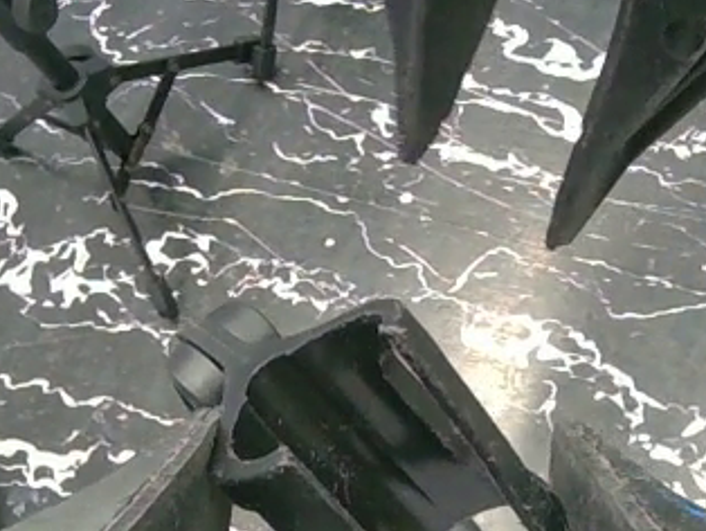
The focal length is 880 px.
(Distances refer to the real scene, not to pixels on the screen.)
> How far from the spot at <64, 451> is the spot at <315, 313>?
Straight line: 155mm.
> Quick one: depth of the spot at <441, 408>?
Close to 140mm.
> Guess how far the spot at <315, 313> is from the lens.
Depth: 478mm.
